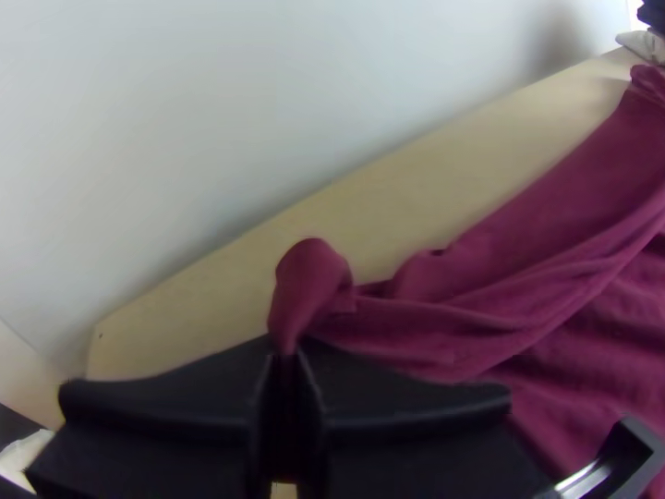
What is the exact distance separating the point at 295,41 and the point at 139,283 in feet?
1.40

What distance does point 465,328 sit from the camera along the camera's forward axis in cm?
16.1

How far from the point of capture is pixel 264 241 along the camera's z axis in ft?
1.02

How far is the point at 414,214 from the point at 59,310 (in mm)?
603

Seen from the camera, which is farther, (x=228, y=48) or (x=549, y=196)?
(x=228, y=48)

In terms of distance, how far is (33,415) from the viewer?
2.002 ft

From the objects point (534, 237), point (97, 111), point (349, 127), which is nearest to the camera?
point (534, 237)

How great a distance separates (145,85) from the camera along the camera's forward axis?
0.29 metres

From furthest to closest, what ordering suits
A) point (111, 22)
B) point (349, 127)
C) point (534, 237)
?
point (349, 127), point (111, 22), point (534, 237)

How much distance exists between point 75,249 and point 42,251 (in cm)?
6.6

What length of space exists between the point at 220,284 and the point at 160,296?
0.302ft

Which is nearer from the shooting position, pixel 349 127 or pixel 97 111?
pixel 97 111

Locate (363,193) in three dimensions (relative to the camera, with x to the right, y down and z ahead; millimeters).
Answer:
(30, -53, 303)

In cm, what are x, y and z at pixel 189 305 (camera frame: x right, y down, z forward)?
(-14.1, 5.6, 29.2)

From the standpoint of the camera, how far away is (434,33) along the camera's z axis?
36.6cm

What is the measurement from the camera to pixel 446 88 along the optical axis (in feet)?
1.39

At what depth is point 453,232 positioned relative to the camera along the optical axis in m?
0.23

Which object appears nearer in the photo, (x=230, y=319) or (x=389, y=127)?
(x=230, y=319)

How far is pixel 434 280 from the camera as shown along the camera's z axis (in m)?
0.19

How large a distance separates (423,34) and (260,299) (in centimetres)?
40.8

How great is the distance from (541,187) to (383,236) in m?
0.14

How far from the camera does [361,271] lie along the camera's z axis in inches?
9.55

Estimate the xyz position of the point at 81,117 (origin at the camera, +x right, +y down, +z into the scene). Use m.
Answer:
(-0.295, -0.166, 0.273)
